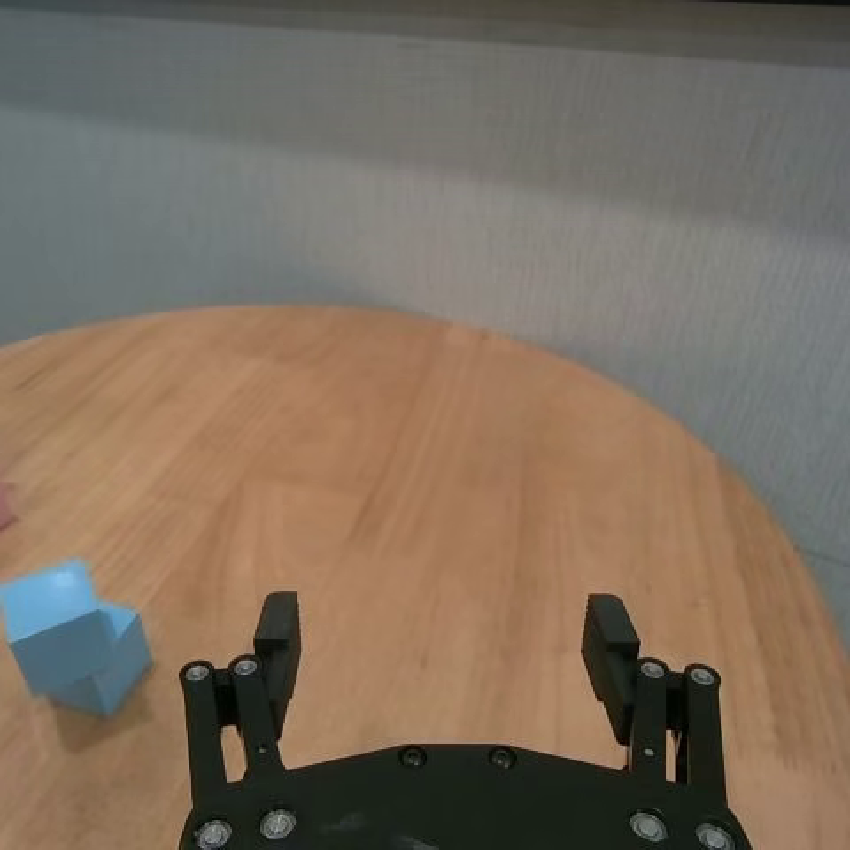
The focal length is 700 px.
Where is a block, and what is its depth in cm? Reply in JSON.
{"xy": [61, 633], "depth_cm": 24.0}
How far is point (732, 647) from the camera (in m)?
0.308
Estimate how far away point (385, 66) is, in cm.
51.0
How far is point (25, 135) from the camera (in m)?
0.725
